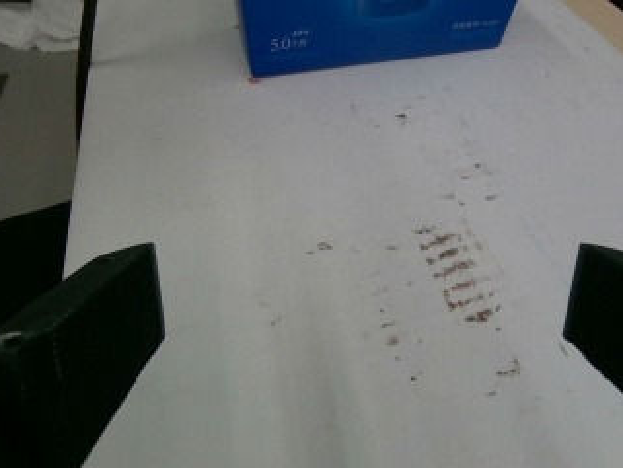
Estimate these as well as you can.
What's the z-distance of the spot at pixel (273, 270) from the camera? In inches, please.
10.5 in
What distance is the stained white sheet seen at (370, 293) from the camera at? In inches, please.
10.0 in
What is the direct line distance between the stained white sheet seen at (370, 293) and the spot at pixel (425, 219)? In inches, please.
2.7 in
